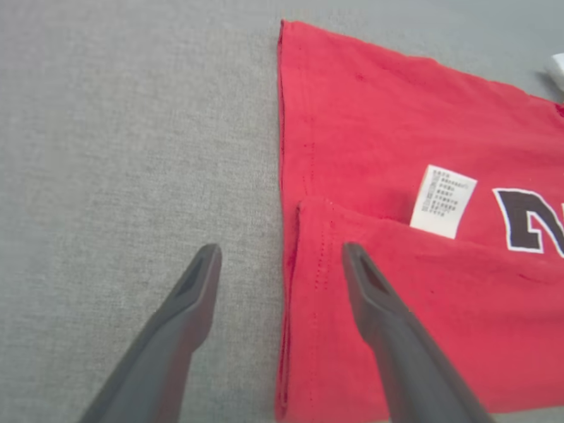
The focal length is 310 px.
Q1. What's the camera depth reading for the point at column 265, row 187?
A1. 16.6 centimetres

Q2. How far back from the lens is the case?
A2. can't see any case

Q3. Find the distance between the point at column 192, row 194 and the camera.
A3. 15.5 centimetres

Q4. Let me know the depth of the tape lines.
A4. not in view

